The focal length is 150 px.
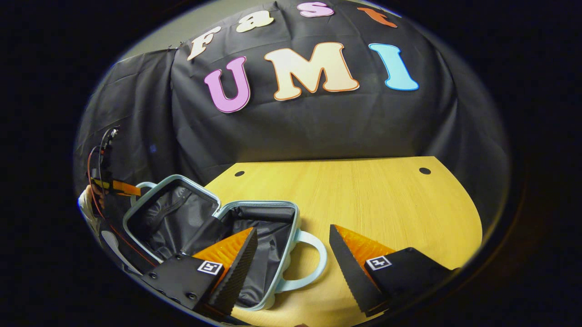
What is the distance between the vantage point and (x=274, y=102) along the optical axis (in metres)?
0.572

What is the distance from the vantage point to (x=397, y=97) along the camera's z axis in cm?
43.6

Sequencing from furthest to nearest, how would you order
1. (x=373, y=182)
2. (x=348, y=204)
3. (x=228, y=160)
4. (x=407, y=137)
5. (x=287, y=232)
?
(x=228, y=160), (x=407, y=137), (x=373, y=182), (x=348, y=204), (x=287, y=232)

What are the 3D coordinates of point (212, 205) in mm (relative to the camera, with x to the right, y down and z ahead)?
(-246, 137, 393)

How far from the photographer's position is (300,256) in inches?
11.06

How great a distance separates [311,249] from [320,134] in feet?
1.657

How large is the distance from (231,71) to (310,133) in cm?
53.1

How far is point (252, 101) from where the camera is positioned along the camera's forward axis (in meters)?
0.583

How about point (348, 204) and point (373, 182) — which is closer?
point (348, 204)

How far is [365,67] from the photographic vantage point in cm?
41.3

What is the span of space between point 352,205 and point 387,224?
0.126 metres

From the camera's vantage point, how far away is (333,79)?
0.474 meters

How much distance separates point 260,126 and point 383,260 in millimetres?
678

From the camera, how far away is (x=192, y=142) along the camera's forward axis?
0.769m

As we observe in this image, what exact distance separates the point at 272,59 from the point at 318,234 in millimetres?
763

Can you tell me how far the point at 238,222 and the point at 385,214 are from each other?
1.395ft

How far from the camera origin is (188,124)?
27.76 inches

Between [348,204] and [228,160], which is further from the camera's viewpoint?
[228,160]

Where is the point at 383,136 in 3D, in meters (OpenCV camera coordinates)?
(0.416, -0.159, 0.542)

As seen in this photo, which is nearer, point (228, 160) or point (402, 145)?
point (402, 145)

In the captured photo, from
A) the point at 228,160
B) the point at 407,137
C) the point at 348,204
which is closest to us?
the point at 348,204

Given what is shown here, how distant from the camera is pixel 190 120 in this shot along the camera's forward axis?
0.687 meters

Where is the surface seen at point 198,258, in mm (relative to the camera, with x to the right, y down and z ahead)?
(-66, 74, 68)
